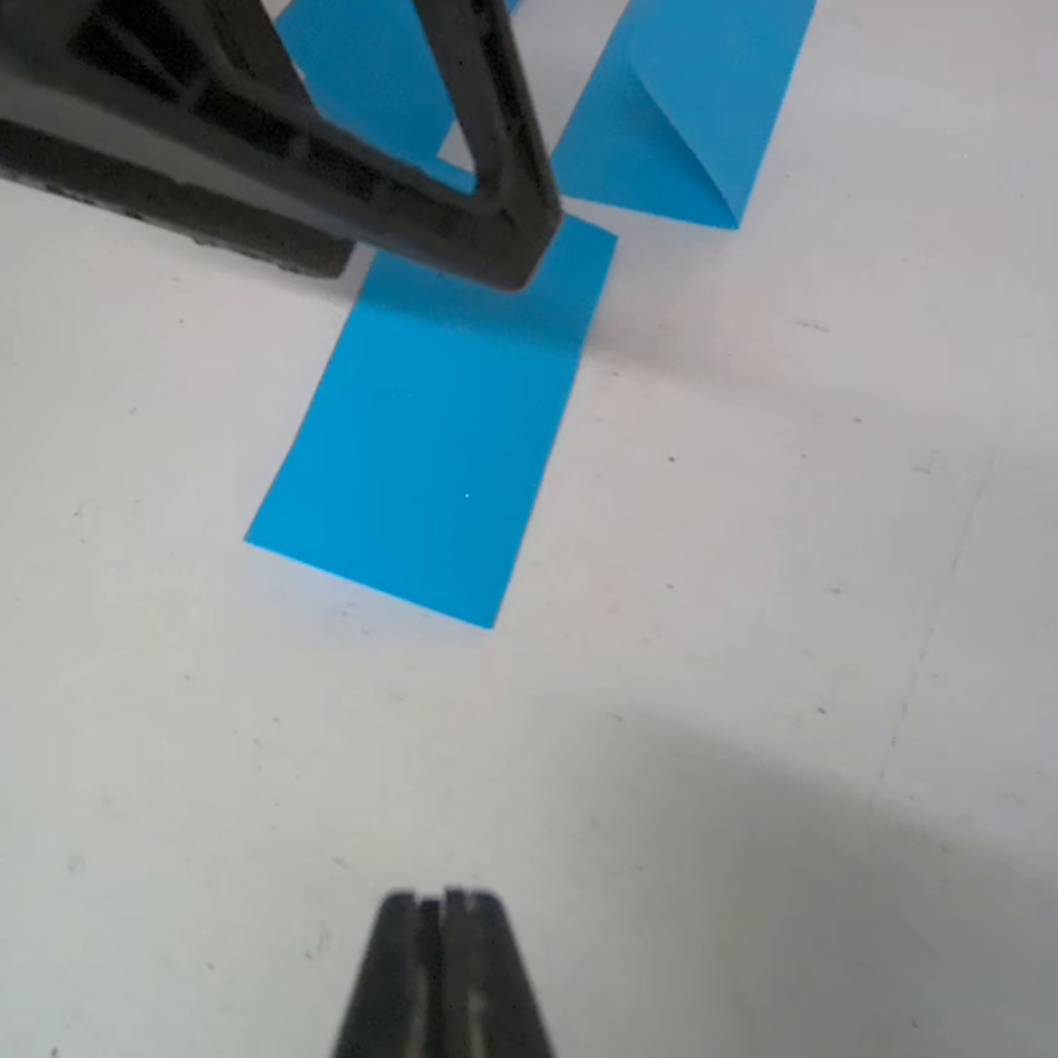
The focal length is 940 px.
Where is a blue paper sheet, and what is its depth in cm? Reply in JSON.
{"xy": [399, 505], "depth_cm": 22.5}
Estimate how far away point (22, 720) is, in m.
0.202
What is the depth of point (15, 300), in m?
0.279
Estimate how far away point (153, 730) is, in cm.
19.8
